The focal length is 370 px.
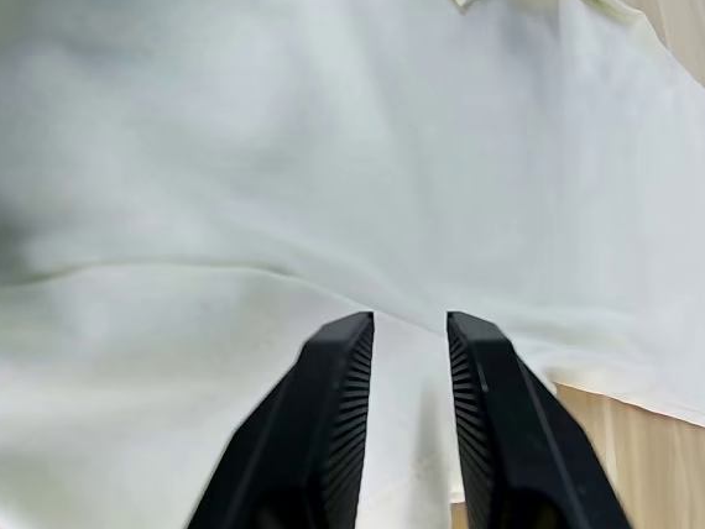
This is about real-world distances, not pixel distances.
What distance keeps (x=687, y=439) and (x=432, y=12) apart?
28.7 centimetres

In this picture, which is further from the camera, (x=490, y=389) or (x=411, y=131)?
(x=411, y=131)

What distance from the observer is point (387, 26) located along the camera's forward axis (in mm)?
181

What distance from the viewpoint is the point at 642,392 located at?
0.647ft

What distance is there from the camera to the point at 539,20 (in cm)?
26.1

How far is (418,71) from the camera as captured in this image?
0.603 ft

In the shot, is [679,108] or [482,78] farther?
[679,108]

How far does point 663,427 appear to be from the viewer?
20.0 centimetres

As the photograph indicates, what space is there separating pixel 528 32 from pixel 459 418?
0.882 ft

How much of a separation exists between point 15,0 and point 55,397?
110mm

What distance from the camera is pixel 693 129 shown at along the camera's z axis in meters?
0.356

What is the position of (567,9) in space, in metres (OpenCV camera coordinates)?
(0.162, -0.192, 0.287)

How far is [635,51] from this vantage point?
33.4cm

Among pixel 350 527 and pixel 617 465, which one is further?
pixel 617 465

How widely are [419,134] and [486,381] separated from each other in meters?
0.135

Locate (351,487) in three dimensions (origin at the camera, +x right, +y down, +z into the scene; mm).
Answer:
(0, 41, 66)

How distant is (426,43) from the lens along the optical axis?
0.631 ft

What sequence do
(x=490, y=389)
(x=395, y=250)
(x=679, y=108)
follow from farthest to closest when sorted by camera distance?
(x=679, y=108) → (x=395, y=250) → (x=490, y=389)

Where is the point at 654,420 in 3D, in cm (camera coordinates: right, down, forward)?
(17.3, 9.0, 19.8)

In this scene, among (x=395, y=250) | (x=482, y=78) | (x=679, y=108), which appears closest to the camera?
(x=395, y=250)

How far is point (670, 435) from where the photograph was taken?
0.662 ft

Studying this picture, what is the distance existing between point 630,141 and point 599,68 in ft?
0.199

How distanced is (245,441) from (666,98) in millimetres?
457
